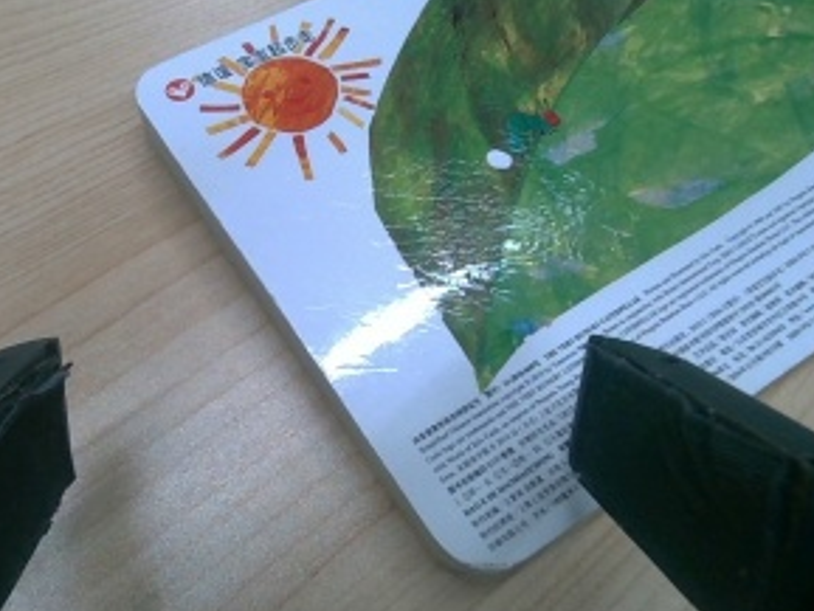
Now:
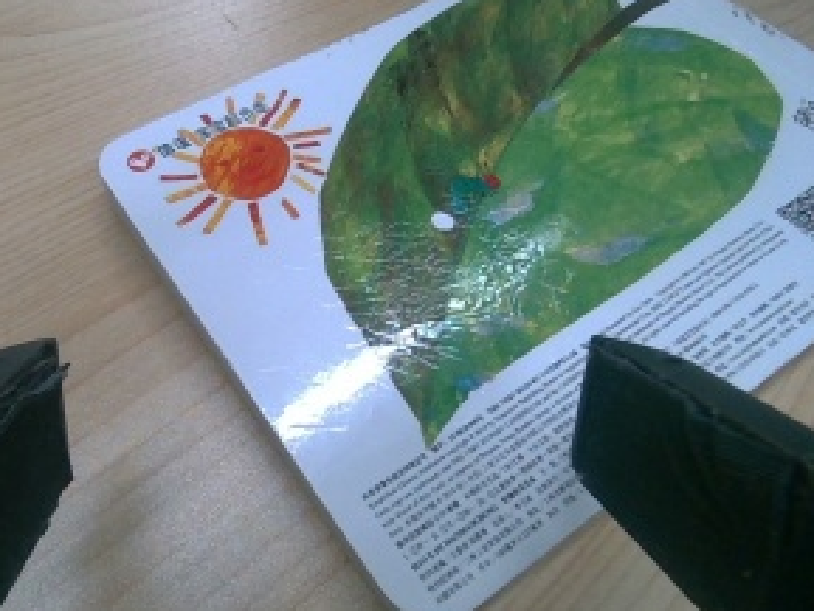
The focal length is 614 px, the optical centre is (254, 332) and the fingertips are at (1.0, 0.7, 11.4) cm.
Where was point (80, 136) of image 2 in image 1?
[114, 65]
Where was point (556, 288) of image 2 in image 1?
[619, 232]
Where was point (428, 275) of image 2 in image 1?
[483, 215]
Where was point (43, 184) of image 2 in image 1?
[77, 114]
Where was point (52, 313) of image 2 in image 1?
[86, 248]
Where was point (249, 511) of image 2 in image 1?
[292, 452]
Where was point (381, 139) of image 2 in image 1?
[434, 72]
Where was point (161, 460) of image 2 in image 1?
[201, 400]
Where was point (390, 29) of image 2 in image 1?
out of view
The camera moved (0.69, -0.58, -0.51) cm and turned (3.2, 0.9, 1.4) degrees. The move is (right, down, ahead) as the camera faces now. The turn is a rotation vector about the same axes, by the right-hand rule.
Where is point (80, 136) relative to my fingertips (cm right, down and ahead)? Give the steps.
Same point in image 1: (114, 65)
Lens distortion: small
With the camera's turn undone = (114, 65) rotated by (-3.2, -0.9, -1.4) degrees = (101, 107)
Parallax in y = 107 - 136 = -29 px
Pixels from centre = 107 - 332 = -225 px
Depth = (focal length * move down - pixels from centre * move ahead) / parallax = (614 * (-0.58) - (-225) * (-0.51)) / (-29) = (-356.12 - 114.75) / (-29) = -470.87 / (-29) = 16.2 cm
Right of the camera = (x - centre x) * depth / focal length = (80 - 254) * 16.2 / 614 = -4.6 cm
Down from the camera = (y - centre y) * depth / focal length = (136 - 332) * 16.2 / 614 = -5.2 cm
From the fingertips = (right, down, depth) - fingertips = (-4.6, -5.2, 16.2) - (1.0, 0.7, 11.4) = (-5.6, -5.9, 4.8) cm
Between the fingers? no
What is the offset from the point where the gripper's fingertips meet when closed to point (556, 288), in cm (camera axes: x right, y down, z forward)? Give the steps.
Same point in image 1: (619, 232)
Lens distortion: small
With the camera's turn undone = (619, 232) rotated by (-3.2, -0.9, -1.4) degrees = (601, 259)
Parallax in x = 601 - 556 = 45 px
Pixels from centre = 601 - 254 = 347 px
Depth = (focal length * move right - pixels from centre * move ahead) / parallax = (614 * 0.69 - 347 * (-0.51)) / 45 = (423.66 - (-176.97)) / 45 = 600.63 / 45 = 13.3 cm
Right of the camera = (x - centre x) * depth / focal length = (556 - 254) * 13.3 / 614 = 6.5 cm
Down from the camera = (y - centre y) * depth / focal length = (288 - 332) * 13.3 / 614 = -1.0 cm
From the fingertips = (right, down, depth) - fingertips = (6.5, -1.0, 13.3) - (1.0, 0.7, 11.4) = (5.5, -1.7, 1.9) cm
Between the fingers? no
